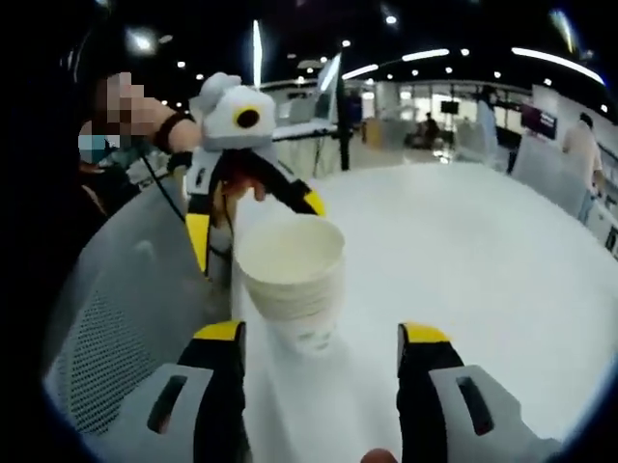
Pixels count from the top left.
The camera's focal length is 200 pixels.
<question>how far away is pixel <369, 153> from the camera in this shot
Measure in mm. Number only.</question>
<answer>4094</answer>
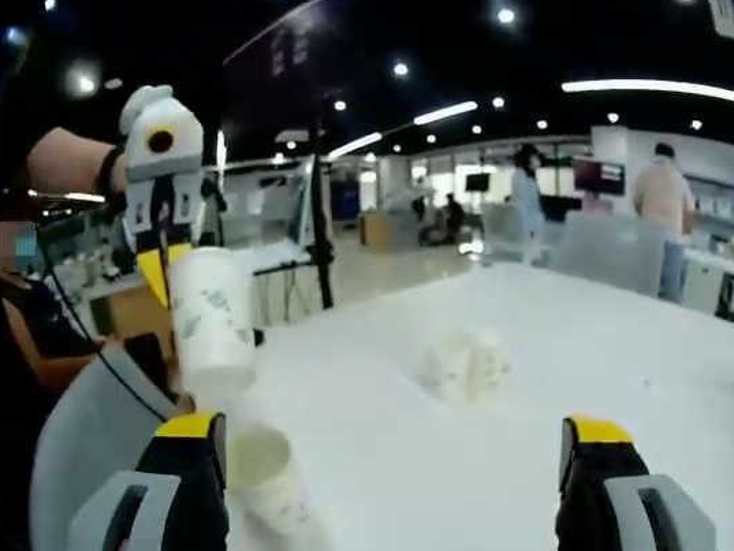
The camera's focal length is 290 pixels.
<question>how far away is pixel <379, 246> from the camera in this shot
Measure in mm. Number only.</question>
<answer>5629</answer>
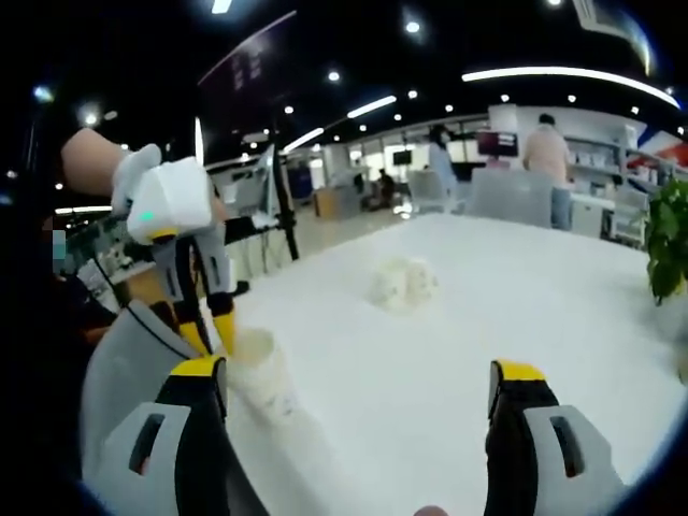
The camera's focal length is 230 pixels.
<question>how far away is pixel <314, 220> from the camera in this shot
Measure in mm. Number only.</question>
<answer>5864</answer>
